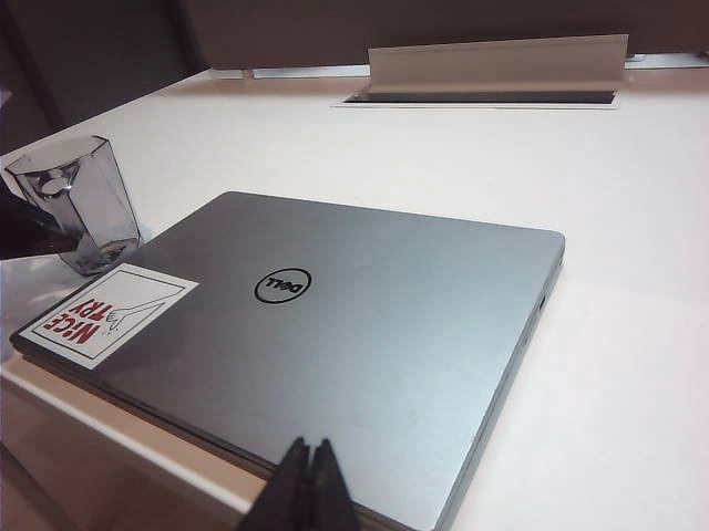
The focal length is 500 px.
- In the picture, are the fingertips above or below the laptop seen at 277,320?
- The fingertips appear below the laptop seen at 277,320 in the picture.
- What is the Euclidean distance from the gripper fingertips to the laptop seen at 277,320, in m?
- Close to 0.223 metres.
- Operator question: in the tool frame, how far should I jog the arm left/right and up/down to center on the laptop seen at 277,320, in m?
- The gripper should go 0.047 metres left and 0.112 metres down.
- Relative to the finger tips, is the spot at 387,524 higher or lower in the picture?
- In the picture, the spot at 387,524 appears lower than the finger tips.
